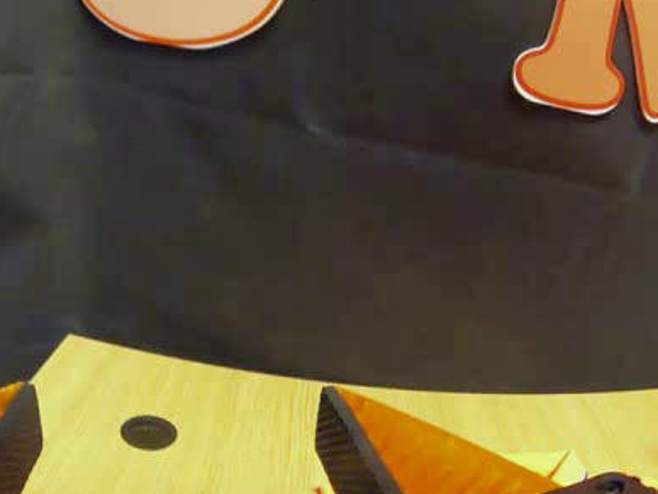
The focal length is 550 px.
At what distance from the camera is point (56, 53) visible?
18.78 inches

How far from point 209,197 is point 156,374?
0.237 m

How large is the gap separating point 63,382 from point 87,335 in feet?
0.355

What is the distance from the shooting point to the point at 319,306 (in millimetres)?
596

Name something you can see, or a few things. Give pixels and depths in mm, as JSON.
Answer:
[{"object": "tabletop", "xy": [148, 433], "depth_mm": 484}]

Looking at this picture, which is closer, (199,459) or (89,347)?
(199,459)

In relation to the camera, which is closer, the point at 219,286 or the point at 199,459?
the point at 199,459

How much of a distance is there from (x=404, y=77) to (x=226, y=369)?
0.411 meters

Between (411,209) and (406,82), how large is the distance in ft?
0.468

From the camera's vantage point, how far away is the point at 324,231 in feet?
1.822

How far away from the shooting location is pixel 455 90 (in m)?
0.491

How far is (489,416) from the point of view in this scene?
23.75 inches

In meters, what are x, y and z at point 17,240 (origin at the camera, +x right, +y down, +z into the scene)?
(-0.349, 0.001, 0.543)

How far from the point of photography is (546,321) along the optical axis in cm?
61.7

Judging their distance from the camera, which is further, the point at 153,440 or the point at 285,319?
the point at 285,319

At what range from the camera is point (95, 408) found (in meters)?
0.498

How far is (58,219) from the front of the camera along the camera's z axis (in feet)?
1.808

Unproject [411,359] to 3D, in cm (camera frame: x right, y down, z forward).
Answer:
(10.2, 15.1, 63.2)
